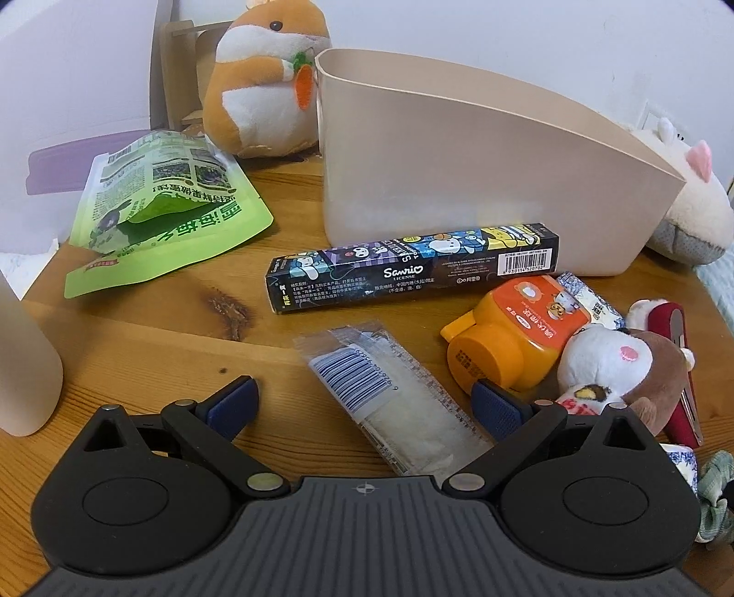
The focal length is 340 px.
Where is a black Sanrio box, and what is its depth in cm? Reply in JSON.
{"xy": [412, 271], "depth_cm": 17.2}
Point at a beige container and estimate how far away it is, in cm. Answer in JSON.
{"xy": [467, 175], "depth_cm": 15.8}
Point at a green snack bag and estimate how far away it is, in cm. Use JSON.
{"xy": [156, 221], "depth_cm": 22.5}
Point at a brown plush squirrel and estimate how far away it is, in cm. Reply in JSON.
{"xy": [623, 368], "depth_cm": 10.5}
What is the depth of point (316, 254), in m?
0.180
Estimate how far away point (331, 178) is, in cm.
18.0
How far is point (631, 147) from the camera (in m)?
0.235
